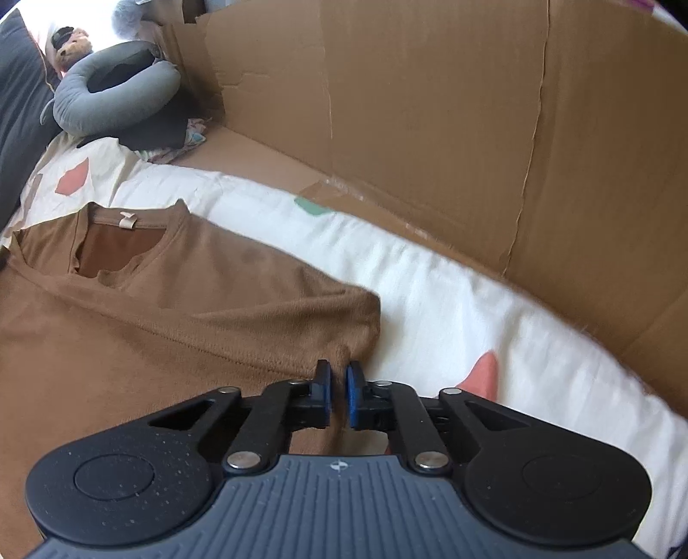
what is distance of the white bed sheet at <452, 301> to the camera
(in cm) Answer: I'd estimate 20.0 cm.
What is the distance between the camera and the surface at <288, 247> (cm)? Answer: Estimated at 24.8 cm.
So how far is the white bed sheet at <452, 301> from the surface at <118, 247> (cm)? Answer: Straight line: 30.1 cm.
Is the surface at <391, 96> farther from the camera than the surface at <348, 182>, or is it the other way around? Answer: The surface at <348, 182> sits farther back.
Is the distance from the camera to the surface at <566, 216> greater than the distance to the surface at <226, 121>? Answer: No.
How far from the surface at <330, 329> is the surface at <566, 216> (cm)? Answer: Just about 16.1 cm.
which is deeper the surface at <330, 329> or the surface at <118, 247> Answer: That would be the surface at <118, 247>.
